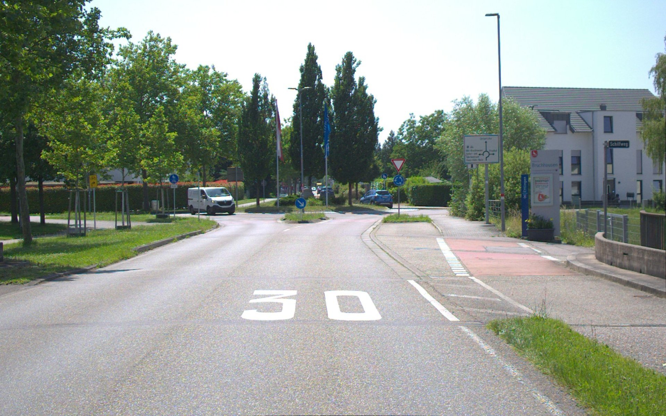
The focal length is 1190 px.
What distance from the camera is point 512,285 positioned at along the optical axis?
61.1 ft

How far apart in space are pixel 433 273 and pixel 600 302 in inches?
231

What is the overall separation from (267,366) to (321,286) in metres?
8.36

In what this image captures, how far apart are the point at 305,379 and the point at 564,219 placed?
3388 cm

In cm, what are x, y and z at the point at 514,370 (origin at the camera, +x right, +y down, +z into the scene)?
(153, 138, 985)

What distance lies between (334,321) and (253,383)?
170 inches

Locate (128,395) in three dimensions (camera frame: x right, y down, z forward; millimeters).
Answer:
(-1460, 1376, 8568)

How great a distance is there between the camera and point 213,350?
1092cm

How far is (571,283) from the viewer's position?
63.0 feet

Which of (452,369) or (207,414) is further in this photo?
(452,369)

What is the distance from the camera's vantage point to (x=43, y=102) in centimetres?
4182

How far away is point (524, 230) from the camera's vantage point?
143 ft

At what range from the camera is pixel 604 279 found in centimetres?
1979

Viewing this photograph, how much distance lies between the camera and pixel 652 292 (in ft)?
56.9

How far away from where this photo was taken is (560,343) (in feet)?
36.1

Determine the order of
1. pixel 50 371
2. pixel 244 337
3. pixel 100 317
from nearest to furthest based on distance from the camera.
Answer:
pixel 50 371, pixel 244 337, pixel 100 317

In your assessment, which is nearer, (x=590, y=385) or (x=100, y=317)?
(x=590, y=385)

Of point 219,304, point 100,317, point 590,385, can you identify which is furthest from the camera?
point 219,304

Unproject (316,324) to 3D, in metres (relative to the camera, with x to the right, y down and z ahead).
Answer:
(-0.16, 1.33, 13.16)

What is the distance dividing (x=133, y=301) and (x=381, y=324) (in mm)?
4174

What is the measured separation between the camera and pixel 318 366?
9.94 m

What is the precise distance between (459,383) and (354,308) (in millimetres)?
5771

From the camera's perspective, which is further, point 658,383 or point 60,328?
point 60,328
